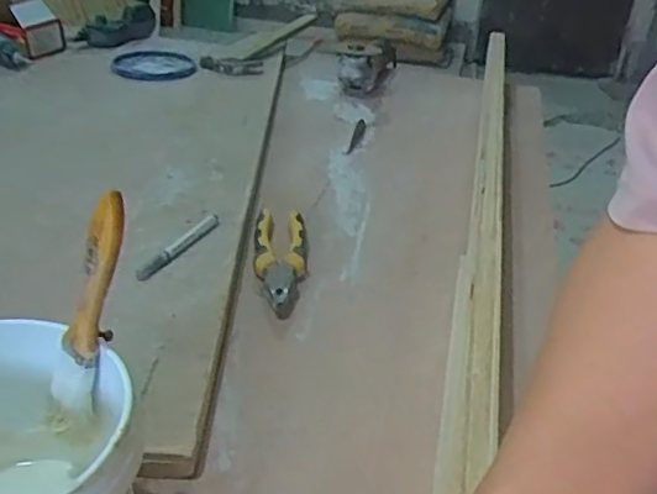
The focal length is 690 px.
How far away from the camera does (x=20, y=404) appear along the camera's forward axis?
433 millimetres

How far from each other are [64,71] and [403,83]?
1.986 ft

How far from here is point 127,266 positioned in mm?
663

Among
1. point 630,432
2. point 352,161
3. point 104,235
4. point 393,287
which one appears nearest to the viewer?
point 630,432

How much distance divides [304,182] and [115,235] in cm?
62.1

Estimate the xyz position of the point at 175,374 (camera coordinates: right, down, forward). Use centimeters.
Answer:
(-12.2, 10.2, 55.4)

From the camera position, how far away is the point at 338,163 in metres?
0.984

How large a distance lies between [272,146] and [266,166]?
0.053 meters

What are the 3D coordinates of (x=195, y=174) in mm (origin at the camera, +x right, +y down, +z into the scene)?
(-160, -87, 835)

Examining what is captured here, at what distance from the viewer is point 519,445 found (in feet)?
1.008

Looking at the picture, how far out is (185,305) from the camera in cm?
63.3

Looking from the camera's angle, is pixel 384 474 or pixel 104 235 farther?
pixel 384 474

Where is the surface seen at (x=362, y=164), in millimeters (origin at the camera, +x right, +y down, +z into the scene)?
(49, -117, 990)

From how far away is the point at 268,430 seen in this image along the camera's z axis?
548 mm

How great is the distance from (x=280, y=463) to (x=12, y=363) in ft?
0.683

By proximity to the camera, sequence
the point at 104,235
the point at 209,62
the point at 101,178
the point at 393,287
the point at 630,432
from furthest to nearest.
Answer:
the point at 209,62
the point at 101,178
the point at 393,287
the point at 104,235
the point at 630,432

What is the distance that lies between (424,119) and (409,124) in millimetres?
41

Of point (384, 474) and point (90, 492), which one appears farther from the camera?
point (384, 474)

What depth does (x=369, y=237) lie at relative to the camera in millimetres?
816

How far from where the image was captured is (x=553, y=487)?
295 millimetres

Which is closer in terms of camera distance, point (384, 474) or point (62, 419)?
point (62, 419)

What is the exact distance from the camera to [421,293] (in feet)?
2.400

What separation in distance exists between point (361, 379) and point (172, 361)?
165 mm
